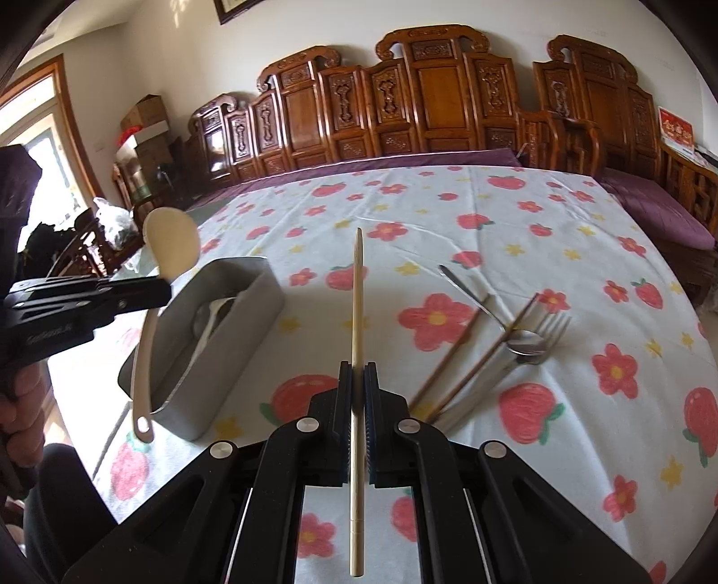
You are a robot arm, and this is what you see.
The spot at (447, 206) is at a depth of 41 centimetres.
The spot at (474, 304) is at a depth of 25 centimetres.
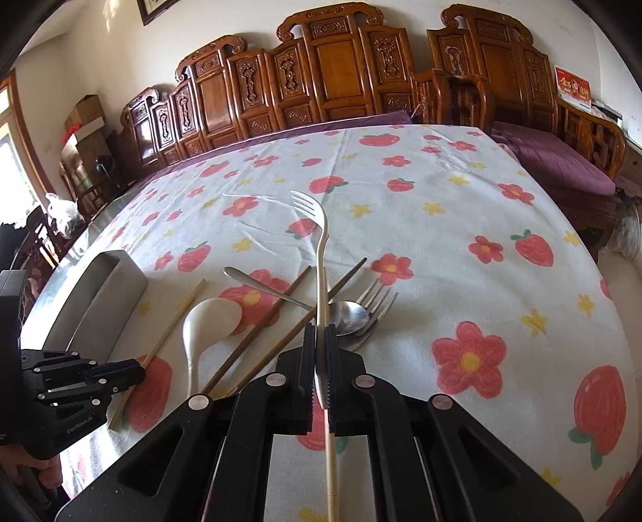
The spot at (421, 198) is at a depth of 26 centimetres.
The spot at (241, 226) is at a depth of 30 centimetres.
